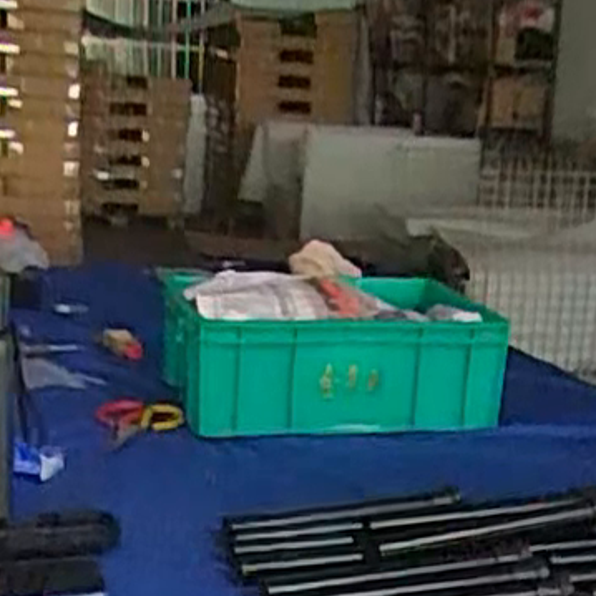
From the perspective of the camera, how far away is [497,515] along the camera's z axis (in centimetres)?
100.3

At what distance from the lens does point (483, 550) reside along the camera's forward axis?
0.952 m

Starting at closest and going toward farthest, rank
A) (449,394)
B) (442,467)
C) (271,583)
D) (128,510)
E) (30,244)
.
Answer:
(271,583) < (128,510) < (442,467) < (449,394) < (30,244)

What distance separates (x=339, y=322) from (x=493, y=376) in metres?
0.225

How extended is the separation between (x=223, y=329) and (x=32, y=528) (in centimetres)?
38.5

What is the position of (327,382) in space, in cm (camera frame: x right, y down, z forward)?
(3.5, 9.9, 131.6)

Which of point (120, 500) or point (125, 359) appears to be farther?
point (125, 359)

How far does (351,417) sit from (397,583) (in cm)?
44.7

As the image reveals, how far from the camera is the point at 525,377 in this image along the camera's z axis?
1694 mm

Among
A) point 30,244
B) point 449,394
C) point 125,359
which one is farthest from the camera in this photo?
point 30,244

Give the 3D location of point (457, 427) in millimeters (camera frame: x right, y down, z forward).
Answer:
(202, 164, 1416)

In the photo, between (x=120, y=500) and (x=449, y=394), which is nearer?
(x=120, y=500)

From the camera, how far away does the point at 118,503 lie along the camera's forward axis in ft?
3.487

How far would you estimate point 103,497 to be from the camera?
108.4 cm

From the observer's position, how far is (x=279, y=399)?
51.75 inches

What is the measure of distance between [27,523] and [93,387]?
500mm

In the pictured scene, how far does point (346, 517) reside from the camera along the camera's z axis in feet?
3.355

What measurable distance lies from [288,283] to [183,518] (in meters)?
0.459

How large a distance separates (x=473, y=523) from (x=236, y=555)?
8.39 inches

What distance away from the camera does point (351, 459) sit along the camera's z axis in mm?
1271

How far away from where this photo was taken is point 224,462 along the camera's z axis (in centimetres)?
123.5

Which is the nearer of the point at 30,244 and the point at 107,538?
the point at 107,538

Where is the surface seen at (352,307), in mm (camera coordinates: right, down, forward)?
(69, 13, 1426)
